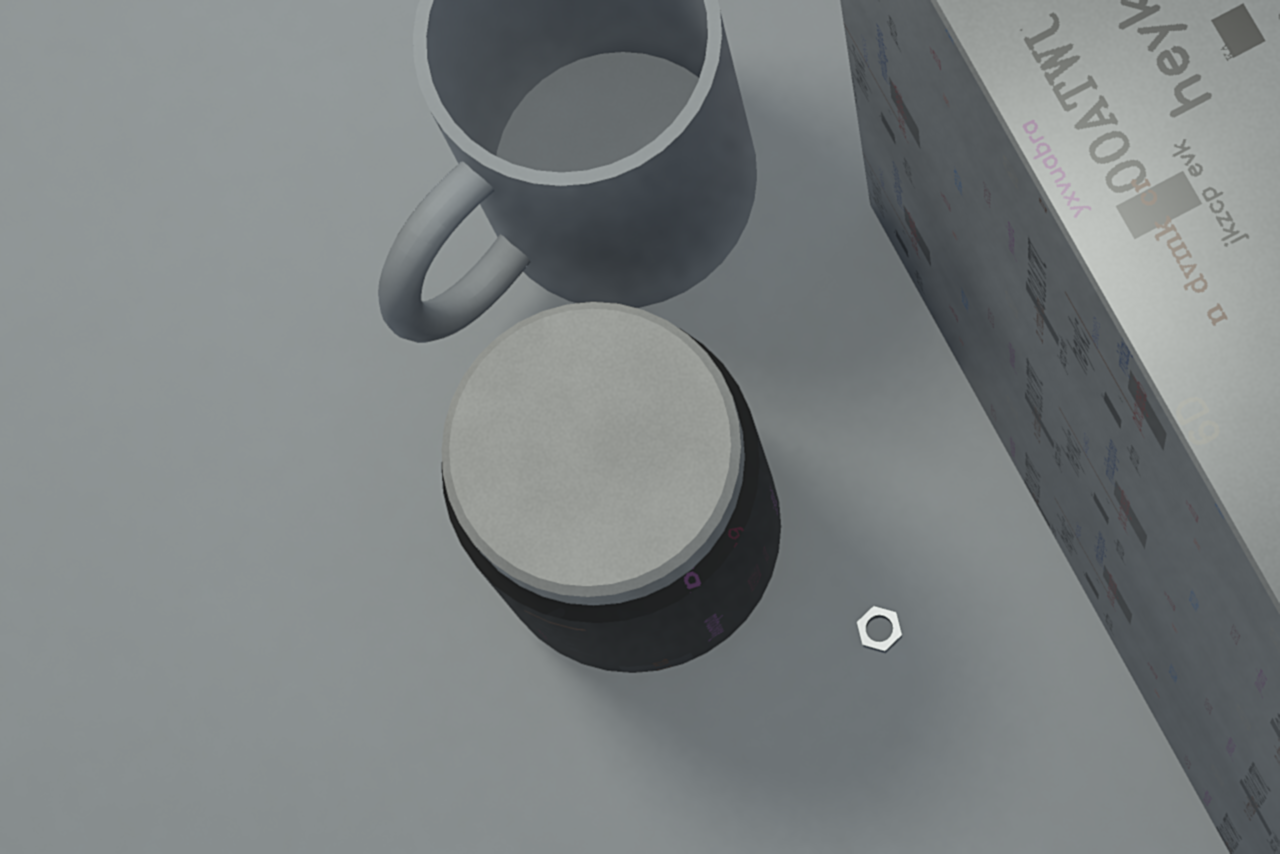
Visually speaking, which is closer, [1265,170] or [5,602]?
[1265,170]

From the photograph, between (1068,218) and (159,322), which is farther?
(159,322)

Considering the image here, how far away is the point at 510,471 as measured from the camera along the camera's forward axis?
2.578 ft

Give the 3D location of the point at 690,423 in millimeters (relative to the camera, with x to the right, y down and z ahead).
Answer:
(11, -1, 784)

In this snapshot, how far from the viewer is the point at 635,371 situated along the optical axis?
0.788m

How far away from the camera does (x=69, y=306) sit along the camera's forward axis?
35.88 inches

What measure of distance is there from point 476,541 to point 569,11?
154mm

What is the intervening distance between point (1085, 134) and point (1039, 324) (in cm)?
9.2

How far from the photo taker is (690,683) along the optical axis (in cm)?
87.5

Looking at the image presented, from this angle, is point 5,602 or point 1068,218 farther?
point 5,602

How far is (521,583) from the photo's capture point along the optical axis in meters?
0.787

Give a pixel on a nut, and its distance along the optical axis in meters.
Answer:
[872,616], 0.868 meters

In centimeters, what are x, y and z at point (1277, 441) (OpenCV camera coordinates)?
(10.6, 0.2, 59.9)

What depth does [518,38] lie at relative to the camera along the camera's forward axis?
34.32 inches

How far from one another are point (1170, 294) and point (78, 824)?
0.377 meters

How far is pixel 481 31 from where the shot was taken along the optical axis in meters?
0.847

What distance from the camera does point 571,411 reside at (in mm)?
787

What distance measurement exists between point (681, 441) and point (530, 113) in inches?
5.96
